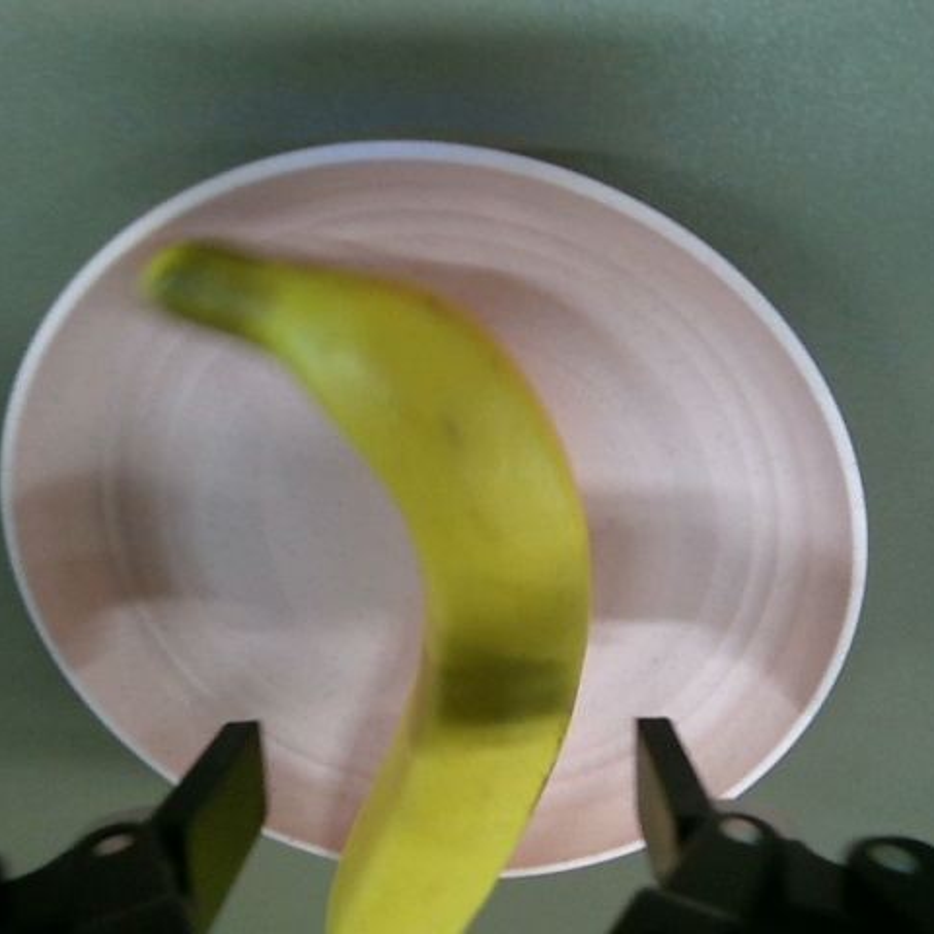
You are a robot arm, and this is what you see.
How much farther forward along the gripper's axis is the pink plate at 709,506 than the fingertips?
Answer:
Looking down the gripper's axis, the fingertips are behind the pink plate at 709,506 by 1.8 cm.
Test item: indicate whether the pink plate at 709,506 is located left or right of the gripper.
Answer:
From the hand's current position, the pink plate at 709,506 is to the right.
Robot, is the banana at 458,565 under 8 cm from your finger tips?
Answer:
yes
